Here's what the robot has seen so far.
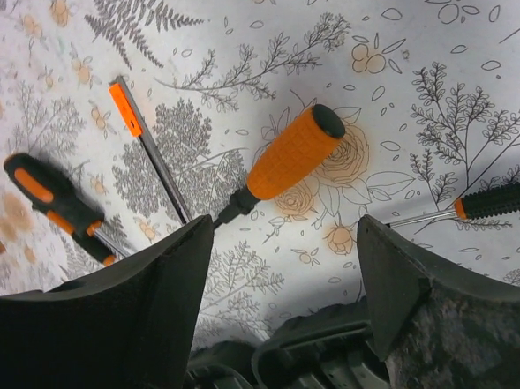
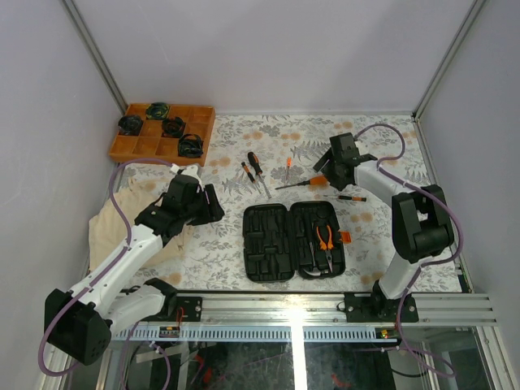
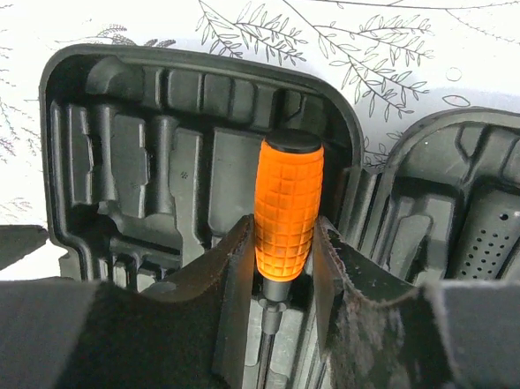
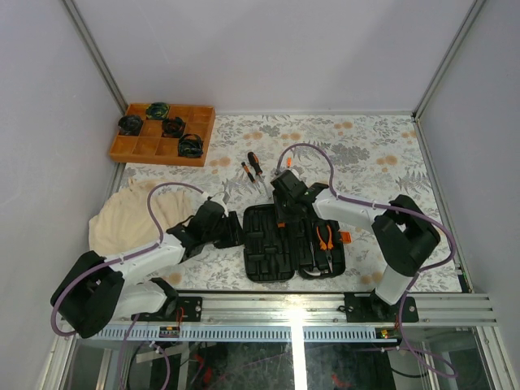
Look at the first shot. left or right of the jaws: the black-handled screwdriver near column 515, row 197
Hmm, right.
